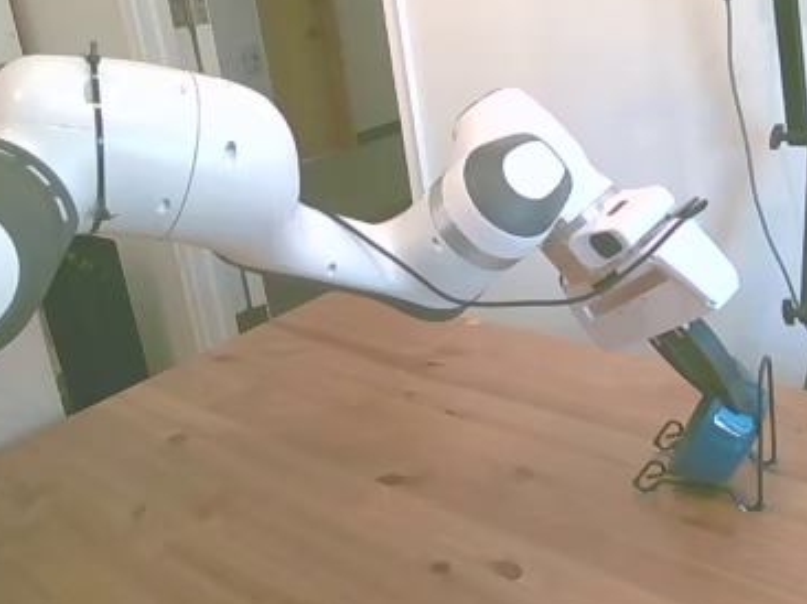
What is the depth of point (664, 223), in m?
0.689
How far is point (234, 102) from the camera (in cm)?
53.5
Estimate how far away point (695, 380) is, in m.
0.756
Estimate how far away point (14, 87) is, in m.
0.471
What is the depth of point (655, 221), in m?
0.684
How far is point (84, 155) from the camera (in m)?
0.477
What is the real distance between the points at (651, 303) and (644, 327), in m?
0.038
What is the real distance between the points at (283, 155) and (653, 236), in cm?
30.0
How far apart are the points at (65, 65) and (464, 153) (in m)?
0.297
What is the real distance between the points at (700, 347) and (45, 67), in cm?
53.2
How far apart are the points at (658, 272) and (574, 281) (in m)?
0.079
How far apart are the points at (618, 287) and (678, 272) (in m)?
0.095
